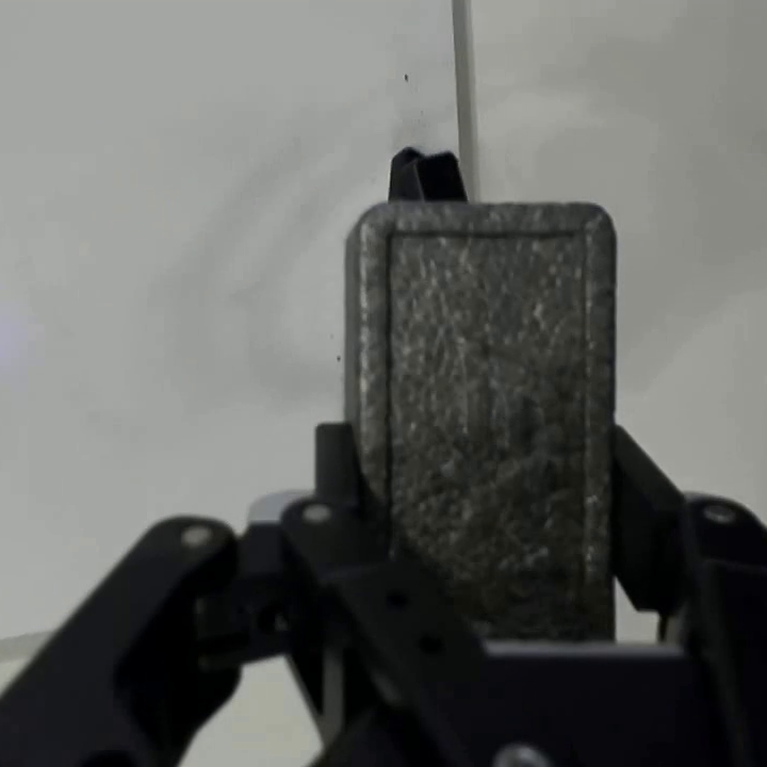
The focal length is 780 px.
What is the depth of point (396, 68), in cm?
38.5
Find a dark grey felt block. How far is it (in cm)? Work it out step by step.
Location: (487, 352)
Opposite edges: (349, 419), (612, 421)
Size in the image = sqrt((612 - 349)**2 + (421 - 419)**2) = 263 px
Actual size ~ 4.9 cm
Distance = focal length * actual size / size in the image = 780 * 4.9 / 263 = 14.5 cm
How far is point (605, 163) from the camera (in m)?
0.553
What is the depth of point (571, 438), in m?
0.144
